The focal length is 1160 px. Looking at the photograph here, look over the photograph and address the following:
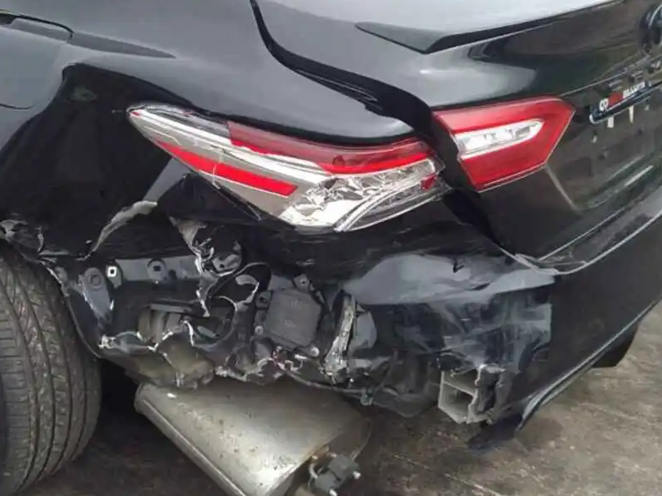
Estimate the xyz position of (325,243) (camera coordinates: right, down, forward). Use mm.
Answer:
(-11, -9, 2147)

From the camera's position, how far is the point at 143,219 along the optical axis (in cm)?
230

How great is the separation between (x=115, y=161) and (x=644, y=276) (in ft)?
3.95

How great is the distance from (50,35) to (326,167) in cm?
67

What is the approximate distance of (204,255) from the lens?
7.50ft

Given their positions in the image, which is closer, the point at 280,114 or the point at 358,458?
the point at 280,114

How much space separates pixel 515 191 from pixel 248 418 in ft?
2.41

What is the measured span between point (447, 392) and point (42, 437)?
940 mm

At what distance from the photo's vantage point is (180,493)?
2.91m

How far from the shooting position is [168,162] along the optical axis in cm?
220

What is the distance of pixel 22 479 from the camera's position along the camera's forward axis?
8.73 feet

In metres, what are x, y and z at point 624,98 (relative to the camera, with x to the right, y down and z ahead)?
(0.62, -0.32, 2.55)

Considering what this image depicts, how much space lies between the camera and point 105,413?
3203mm

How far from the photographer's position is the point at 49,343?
2.55m

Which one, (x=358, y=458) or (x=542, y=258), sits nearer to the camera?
(x=542, y=258)

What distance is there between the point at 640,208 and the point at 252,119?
0.99 metres

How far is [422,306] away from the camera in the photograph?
2181mm

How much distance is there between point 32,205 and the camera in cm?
237

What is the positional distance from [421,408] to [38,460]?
0.92 m

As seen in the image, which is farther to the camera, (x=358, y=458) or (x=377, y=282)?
(x=358, y=458)

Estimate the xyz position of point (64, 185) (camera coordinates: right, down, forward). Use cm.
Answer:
(-54, -13, 232)
